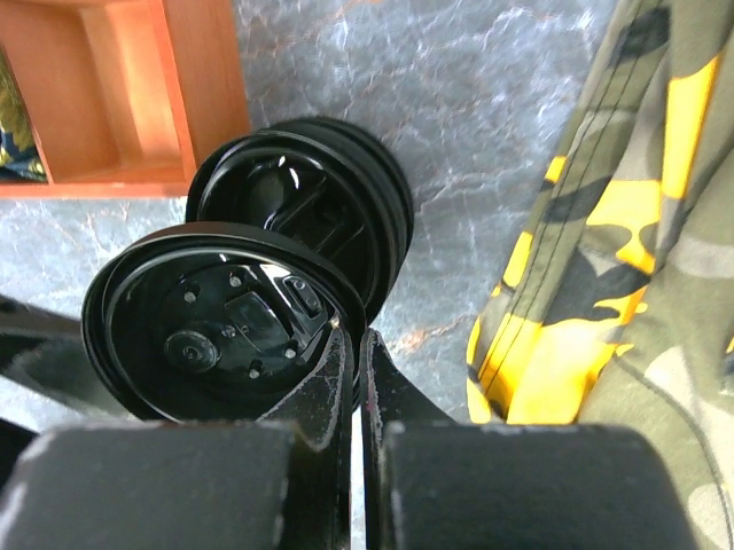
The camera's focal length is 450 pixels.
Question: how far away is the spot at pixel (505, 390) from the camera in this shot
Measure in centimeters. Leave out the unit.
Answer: 22.6

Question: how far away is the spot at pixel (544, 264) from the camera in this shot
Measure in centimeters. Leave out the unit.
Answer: 20.1

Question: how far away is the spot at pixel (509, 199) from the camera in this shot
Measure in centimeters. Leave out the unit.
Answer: 20.4

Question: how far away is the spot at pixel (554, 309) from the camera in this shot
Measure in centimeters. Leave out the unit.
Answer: 20.5

